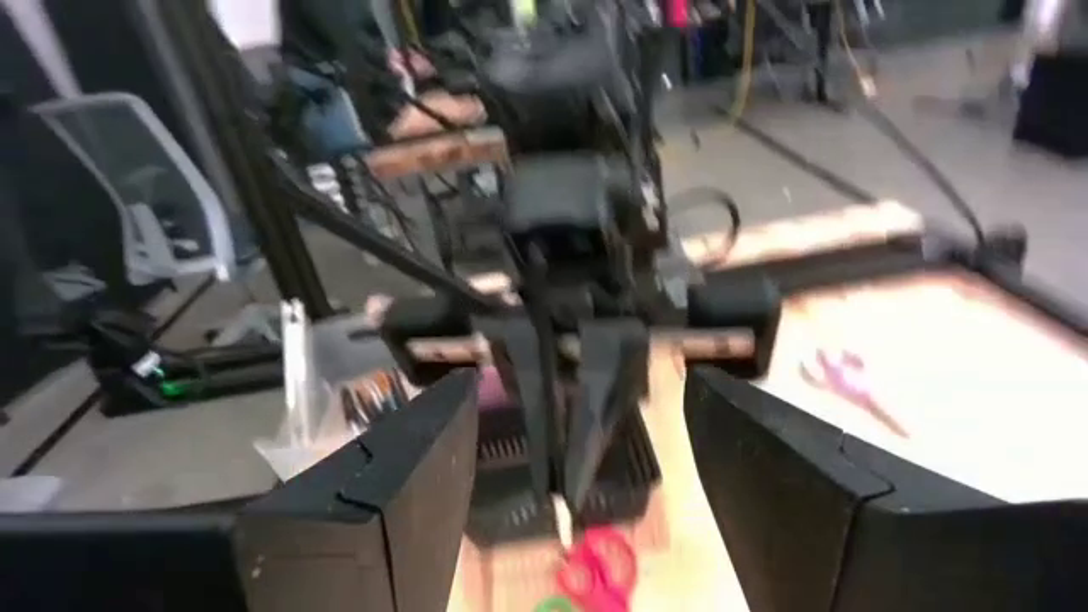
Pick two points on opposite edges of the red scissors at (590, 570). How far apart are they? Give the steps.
Actual span: about 5.2 cm
Endpoints: (560, 570), (636, 570)
Apparent span = 636 - 560 = 76 px
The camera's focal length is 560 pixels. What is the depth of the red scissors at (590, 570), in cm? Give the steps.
Depth = focal length * actual span / apparent span = 560 * 5.2 / 76 = 38.3 cm
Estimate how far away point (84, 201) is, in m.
2.739
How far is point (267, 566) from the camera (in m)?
0.038
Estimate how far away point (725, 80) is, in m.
4.323
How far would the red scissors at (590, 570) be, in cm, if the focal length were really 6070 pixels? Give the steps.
Depth = focal length * actual span / apparent span = 6070 * 5.2 / 76 = 415.3 cm
